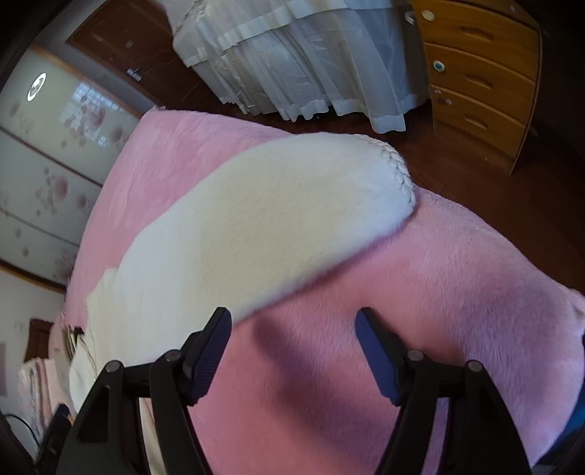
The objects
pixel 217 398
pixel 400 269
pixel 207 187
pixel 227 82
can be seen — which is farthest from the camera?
pixel 227 82

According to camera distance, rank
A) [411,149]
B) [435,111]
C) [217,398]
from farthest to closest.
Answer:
[411,149] > [435,111] > [217,398]

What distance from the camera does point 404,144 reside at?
67.4cm

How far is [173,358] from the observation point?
70 mm

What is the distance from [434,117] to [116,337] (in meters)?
1.005

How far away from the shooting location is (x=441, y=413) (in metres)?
0.071

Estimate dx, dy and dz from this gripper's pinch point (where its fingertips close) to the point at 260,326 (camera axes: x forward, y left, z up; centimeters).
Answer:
(0.6, 2.1, -1.1)

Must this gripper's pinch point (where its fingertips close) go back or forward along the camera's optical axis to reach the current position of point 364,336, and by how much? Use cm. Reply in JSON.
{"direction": "back", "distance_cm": 3.2}

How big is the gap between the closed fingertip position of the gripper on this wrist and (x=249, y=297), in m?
0.033

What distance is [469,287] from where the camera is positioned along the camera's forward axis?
91mm

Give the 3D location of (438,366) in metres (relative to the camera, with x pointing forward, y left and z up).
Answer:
(0.065, -0.057, -0.044)

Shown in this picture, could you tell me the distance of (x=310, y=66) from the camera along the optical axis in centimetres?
61.5

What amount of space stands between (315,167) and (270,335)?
120mm

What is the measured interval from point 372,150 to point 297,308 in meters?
0.117

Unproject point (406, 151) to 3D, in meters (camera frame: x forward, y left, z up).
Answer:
(0.666, -0.404, 0.359)

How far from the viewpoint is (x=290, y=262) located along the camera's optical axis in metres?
0.138

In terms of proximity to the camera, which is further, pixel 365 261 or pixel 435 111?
pixel 435 111

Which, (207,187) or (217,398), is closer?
(217,398)

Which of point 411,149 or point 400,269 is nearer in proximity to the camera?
point 400,269

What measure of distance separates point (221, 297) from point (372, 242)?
11.1cm

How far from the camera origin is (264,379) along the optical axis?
0.121 meters

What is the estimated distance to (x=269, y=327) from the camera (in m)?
0.132

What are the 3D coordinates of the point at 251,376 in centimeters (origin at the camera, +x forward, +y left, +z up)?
(12.6, 2.6, -7.9)

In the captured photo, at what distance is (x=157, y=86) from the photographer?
63.68 inches

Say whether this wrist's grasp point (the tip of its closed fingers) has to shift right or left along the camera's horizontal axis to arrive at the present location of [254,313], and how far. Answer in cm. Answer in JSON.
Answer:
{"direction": "left", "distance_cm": 2.5}

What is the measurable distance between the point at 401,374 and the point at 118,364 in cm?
10.9

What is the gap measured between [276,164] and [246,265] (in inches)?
3.45
